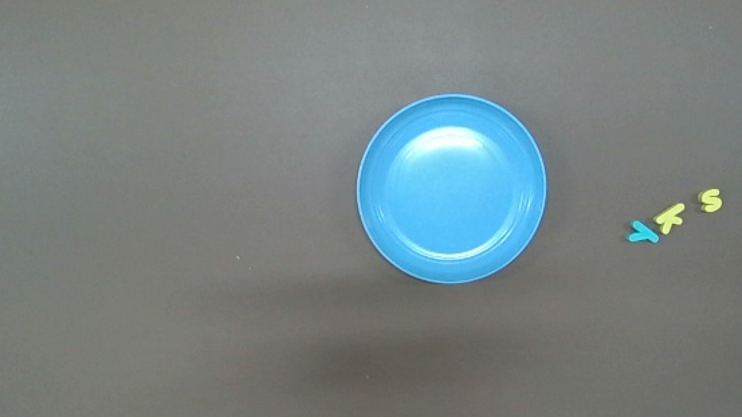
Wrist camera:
* **the blue plate breadth:** 196 millimeters.
